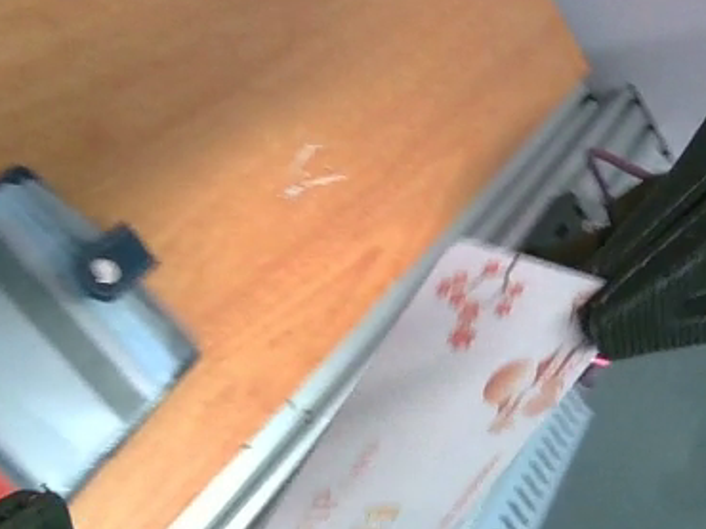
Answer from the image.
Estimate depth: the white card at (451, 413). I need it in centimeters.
About 14.9 centimeters.
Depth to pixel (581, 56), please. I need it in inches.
About 25.6 inches.
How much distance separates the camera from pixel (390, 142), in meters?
About 0.445 meters.
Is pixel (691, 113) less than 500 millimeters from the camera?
No.
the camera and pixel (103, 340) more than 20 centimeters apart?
Yes.
